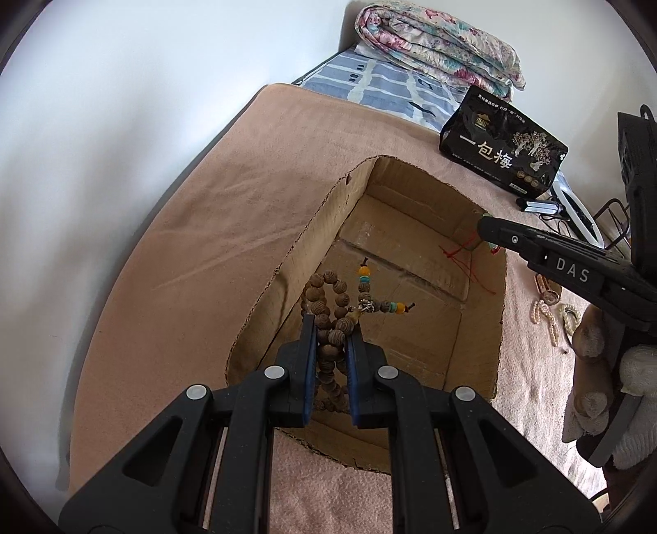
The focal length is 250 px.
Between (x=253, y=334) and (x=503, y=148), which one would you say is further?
(x=503, y=148)

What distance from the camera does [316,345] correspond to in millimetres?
100

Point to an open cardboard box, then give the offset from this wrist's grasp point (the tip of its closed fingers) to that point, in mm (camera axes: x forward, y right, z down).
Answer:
(497,311), offset (54, 148, 11)

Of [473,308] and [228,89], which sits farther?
[228,89]

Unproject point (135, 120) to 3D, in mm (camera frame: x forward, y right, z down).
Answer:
(171, -197, -140)

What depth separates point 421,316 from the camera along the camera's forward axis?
0.227 metres

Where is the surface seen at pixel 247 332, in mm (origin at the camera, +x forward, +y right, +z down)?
(144, -50, 45)

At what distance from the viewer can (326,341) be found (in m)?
0.109

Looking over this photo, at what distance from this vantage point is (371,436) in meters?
0.165

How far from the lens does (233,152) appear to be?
0.306 metres

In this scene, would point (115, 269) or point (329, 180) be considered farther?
point (329, 180)

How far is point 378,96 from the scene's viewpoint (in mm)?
519

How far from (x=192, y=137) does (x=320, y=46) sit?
0.586 m

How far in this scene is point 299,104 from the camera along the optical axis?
0.389 metres

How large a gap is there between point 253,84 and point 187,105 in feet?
0.588

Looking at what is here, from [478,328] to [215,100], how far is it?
1.409 ft

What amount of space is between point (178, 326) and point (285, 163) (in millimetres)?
232

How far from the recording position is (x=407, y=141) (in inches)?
15.59
